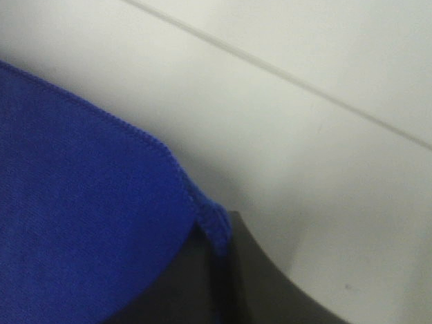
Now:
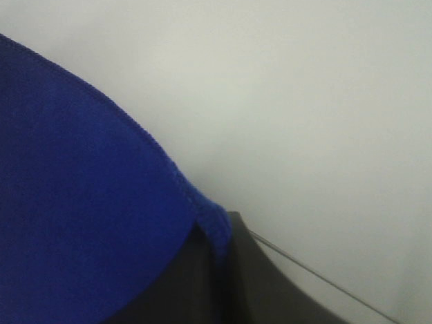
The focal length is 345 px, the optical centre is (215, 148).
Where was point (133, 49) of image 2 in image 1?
out of view
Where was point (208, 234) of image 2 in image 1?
on the gripper
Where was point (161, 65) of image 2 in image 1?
out of view
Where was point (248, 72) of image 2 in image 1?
out of view
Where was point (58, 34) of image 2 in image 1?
out of view
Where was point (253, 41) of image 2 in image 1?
out of view
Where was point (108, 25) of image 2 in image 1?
out of view
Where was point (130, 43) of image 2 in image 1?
out of view
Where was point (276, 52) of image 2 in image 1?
out of view
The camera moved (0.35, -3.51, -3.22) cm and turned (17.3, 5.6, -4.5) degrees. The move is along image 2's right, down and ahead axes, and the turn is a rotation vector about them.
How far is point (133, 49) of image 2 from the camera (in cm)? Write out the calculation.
In image 1: out of view, so can't triangulate
Depth by eye ~ 33.8 cm
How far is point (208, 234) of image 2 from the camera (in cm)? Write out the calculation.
In image 1: it moves with the camera, so can't triangulate
Depth by eye ~ 10.0 cm
